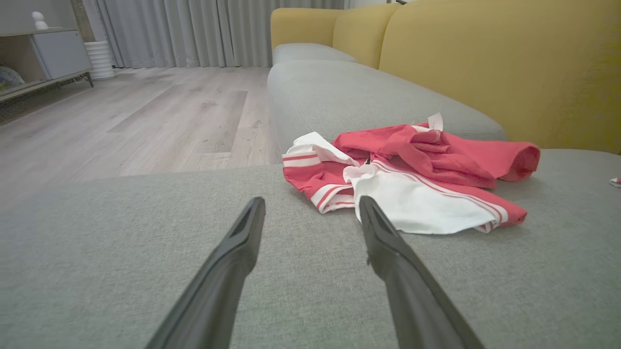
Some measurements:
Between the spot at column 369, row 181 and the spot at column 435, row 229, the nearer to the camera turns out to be the spot at column 435, row 229.
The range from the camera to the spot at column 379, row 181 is 25.1 cm.
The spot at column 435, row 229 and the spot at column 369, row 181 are 7.5 cm apart.
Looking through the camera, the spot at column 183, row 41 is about 289.7 cm away.
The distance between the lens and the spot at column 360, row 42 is 165.3 cm.
